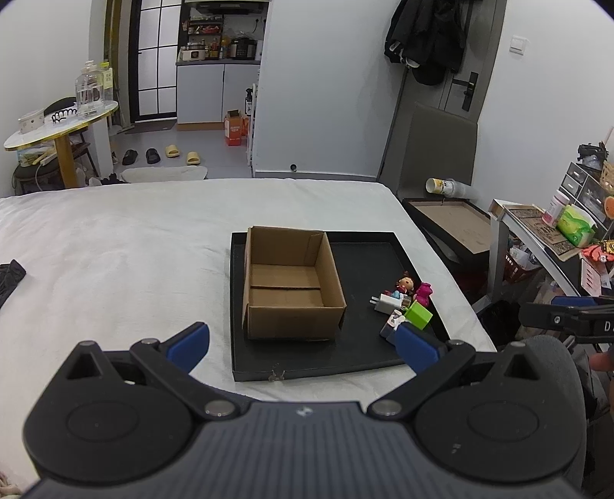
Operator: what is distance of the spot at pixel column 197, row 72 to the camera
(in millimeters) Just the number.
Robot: 2271
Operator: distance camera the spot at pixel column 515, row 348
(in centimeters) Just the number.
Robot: 7.6
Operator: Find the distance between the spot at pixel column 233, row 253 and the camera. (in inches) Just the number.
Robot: 24.7
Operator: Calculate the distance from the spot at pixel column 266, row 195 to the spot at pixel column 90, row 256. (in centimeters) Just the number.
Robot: 54.7
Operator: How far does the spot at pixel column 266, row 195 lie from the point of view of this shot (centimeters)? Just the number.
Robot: 87.1
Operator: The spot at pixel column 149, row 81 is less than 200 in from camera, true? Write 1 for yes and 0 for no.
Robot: 1
